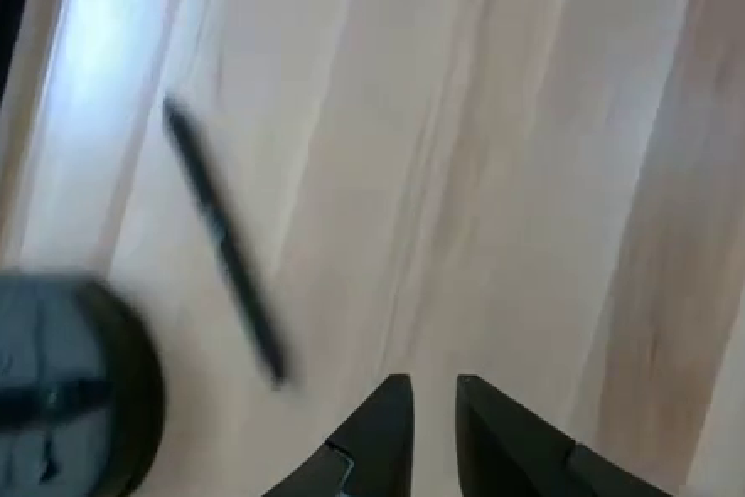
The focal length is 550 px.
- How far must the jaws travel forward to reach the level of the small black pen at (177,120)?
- 0.173 m
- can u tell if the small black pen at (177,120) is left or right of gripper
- left
